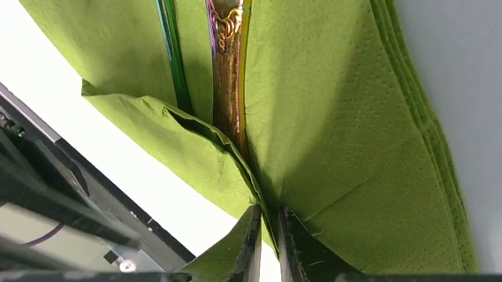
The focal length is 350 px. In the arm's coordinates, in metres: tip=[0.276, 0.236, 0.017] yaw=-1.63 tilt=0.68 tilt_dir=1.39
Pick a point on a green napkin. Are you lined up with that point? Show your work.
Green napkin: pixel (339, 134)
Going straight down, the gripper lands at: (269, 211)
Gap right in the image ~ 0.026 m
Gap up in the image ~ 0.057 m
Image right, in the arm's axes = (cos(yaw), sin(yaw)) = (cos(-1.63), sin(-1.63)) = (-0.059, -0.998)
Image up, in the arm's axes = (-sin(yaw), cos(yaw)) = (0.998, -0.059)
Move = gap right * image right + gap up * image up = 0.026 * (-0.059, -0.998) + 0.057 * (0.998, -0.059) = (0.055, -0.029) m
Target = tip + move = (0.276, 0.236) + (0.055, -0.029) = (0.331, 0.207) m
Distance to move = sqrt(0.055**2 + (-0.029)**2) = 0.062 m
Lined up (within 0.02 m)? 0.062 >= 0.02, so no
